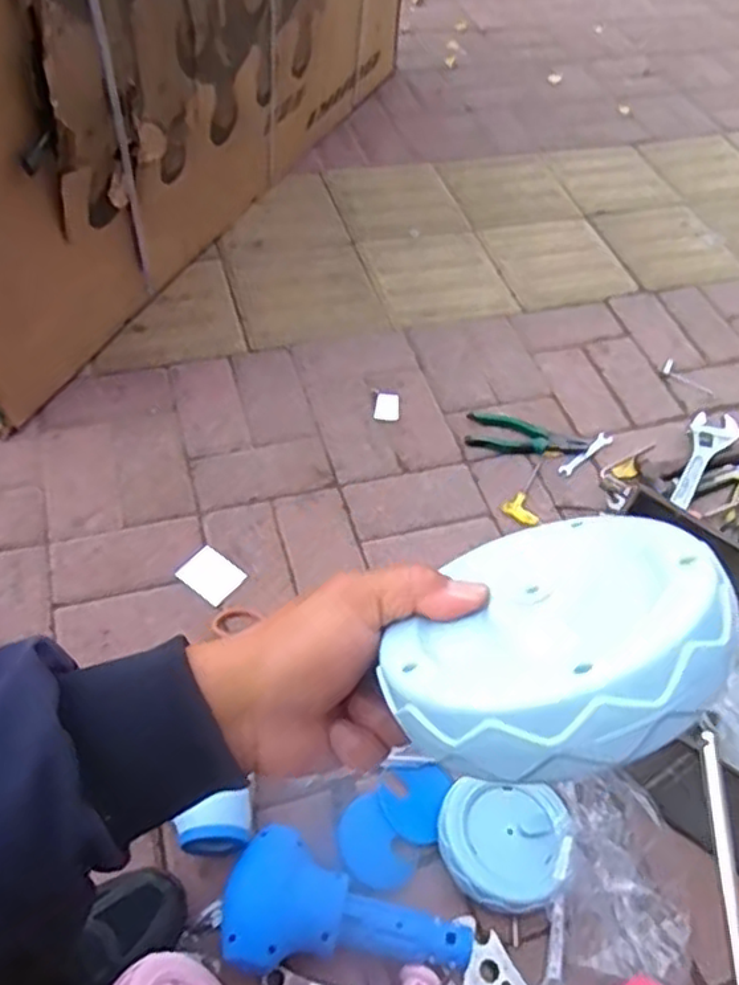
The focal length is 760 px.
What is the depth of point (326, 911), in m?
0.70
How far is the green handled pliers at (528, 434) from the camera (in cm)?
117.3
